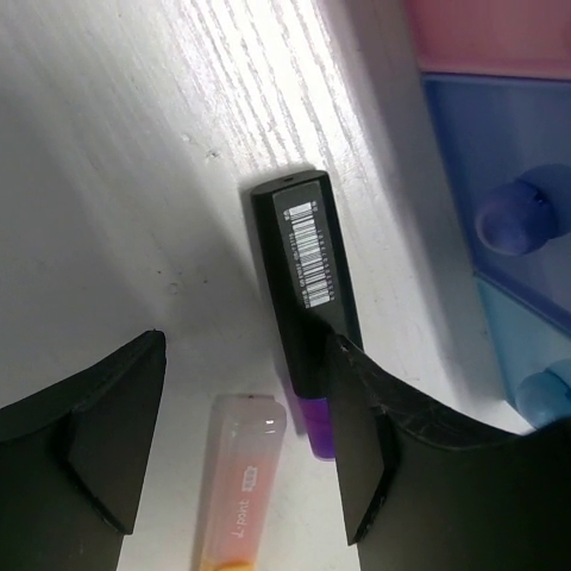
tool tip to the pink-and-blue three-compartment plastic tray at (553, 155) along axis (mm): 7
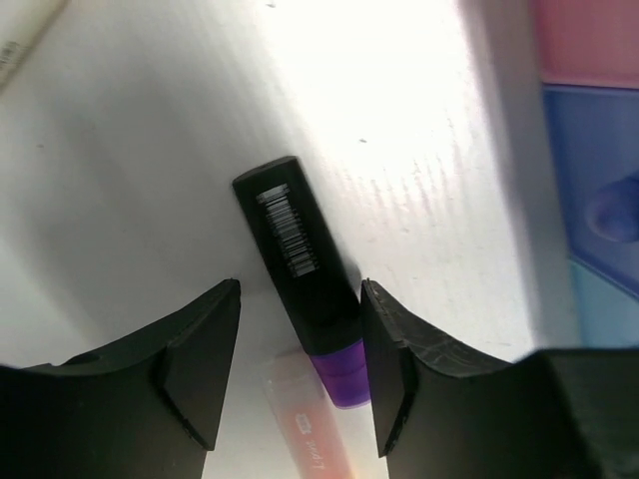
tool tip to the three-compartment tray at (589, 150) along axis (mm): 23
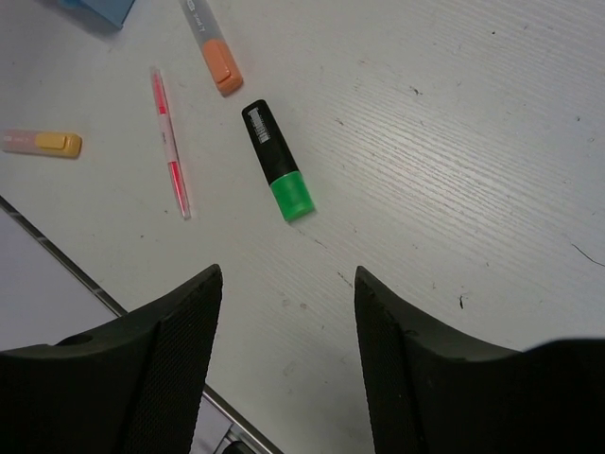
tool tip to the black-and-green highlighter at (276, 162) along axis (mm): 148
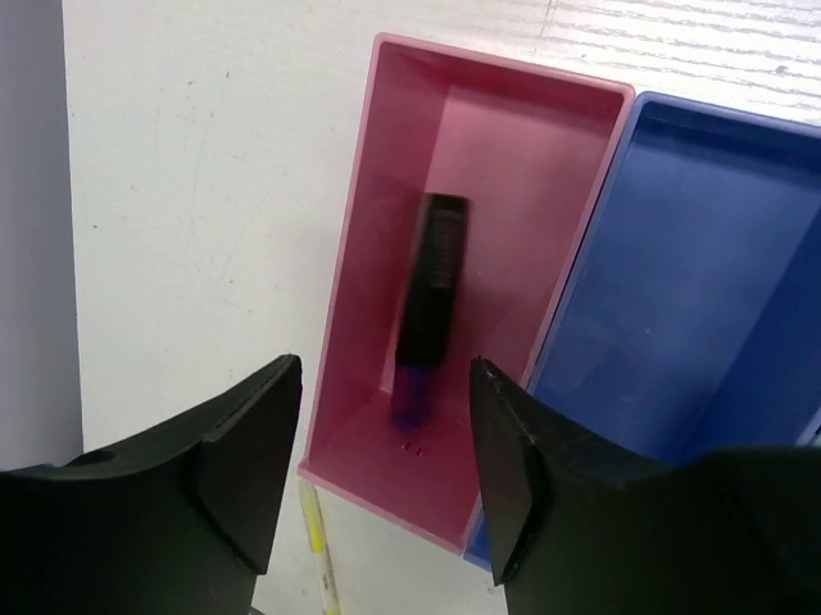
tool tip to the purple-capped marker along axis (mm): 62
